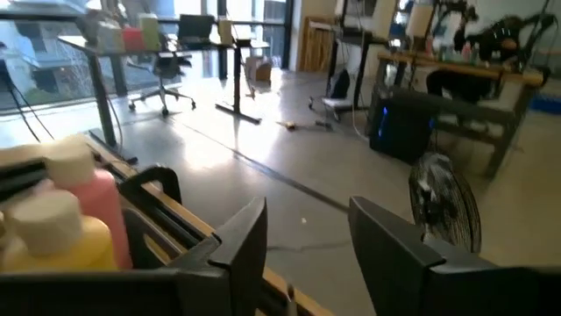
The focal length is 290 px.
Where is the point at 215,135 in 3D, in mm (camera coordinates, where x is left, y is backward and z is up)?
(661, -2651, 206)

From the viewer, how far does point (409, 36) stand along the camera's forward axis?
8.282 ft

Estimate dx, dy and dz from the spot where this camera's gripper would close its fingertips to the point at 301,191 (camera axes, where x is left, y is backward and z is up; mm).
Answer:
(-95, -1872, -219)

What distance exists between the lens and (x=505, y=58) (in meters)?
2.424

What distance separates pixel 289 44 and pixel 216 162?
377.5cm

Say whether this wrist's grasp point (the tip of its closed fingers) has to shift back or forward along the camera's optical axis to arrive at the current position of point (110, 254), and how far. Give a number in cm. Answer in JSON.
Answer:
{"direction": "forward", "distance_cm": 6.2}

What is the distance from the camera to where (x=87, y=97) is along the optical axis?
2.956 meters

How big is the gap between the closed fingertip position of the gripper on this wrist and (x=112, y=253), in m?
0.140

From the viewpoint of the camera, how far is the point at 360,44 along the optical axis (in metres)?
2.911

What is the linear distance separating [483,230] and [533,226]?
410mm

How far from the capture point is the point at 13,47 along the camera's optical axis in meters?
2.453

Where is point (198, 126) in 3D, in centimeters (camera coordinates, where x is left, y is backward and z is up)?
(86.5, -280.5, 30.5)

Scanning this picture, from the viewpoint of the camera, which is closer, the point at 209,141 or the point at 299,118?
the point at 209,141

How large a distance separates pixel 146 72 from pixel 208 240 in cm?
379.0

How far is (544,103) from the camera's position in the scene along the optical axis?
4418 mm

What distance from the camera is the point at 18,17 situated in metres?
2.413

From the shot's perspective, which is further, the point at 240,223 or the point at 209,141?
the point at 209,141

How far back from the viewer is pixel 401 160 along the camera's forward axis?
101.50 inches

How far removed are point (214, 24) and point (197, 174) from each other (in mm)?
1341

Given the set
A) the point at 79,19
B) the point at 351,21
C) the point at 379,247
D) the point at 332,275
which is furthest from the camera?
the point at 351,21

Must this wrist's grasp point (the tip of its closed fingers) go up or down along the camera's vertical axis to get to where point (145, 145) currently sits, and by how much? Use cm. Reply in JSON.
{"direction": "up", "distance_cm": 12.3}

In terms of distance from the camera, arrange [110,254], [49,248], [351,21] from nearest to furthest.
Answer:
[49,248], [110,254], [351,21]

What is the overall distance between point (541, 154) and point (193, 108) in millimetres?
3828

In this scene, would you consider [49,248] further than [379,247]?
Yes

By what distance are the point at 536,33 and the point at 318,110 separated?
85.67 inches

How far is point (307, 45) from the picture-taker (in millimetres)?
5352

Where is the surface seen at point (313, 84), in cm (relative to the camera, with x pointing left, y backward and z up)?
(-46.0, -476.9, 122.4)
